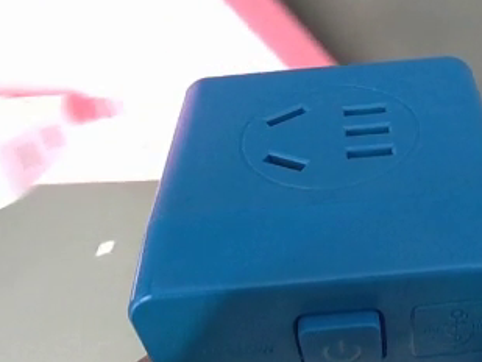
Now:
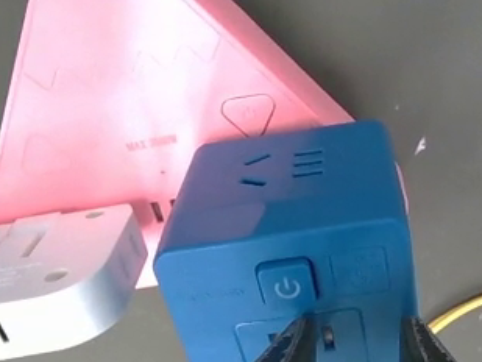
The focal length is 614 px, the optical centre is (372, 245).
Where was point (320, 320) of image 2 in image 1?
moved
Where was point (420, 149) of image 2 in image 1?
out of view
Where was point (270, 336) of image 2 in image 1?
moved
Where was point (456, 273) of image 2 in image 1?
hidden
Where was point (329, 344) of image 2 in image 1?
moved
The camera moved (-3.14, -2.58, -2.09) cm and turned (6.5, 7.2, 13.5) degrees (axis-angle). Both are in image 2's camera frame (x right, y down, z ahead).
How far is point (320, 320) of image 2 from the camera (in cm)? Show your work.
In image 1: it moved, so can't triangulate
Depth by eye ~ 14.6 cm
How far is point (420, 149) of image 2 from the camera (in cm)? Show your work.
In image 1: out of view, so can't triangulate
Depth by eye ~ 23.1 cm
